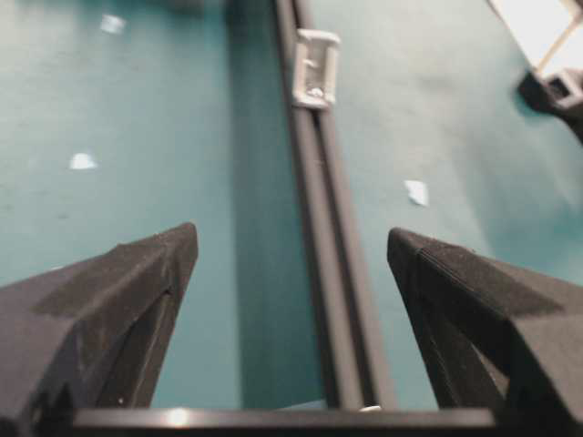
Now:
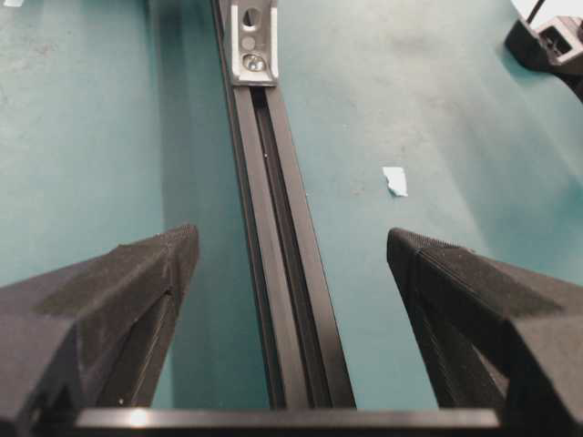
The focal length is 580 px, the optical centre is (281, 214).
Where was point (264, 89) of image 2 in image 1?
[317, 111]
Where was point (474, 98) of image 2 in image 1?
[486, 131]
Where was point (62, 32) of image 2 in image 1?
[150, 55]
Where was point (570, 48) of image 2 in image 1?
[572, 95]
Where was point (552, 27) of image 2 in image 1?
[559, 78]
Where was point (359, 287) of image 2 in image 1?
[385, 272]
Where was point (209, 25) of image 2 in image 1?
[268, 57]
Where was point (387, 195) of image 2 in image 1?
[410, 203]
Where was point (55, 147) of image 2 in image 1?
[147, 146]
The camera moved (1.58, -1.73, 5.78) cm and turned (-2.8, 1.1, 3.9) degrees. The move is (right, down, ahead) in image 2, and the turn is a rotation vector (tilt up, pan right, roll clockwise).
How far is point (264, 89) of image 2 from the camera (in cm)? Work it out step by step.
In image 1: (317, 111)
Lens distortion: small
With the camera's turn undone = (317, 111) rotated by (2.8, -1.1, -3.9) degrees = (298, 80)
Disparity in x = 298 - 264 = 34 px
Pixels from centre = 298 - 281 = 17 px
Depth = (focal length × move right - pixels from centre × move ahead) / disparity = (580 × 1.58 - 17 × 5.78) / 34 = (916.4 - 98.26) / 34 = 818.14 / 34 = 24.1 cm
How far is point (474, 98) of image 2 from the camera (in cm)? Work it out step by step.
In image 1: (486, 131)
Lens distortion: small
With the camera's turn undone = (486, 131) rotated by (2.8, -1.1, -3.9) degrees = (468, 89)
Disparity in y = 89 - 98 = -9 px, too small to triangulate
Depth by eye ≈ 32.1 cm
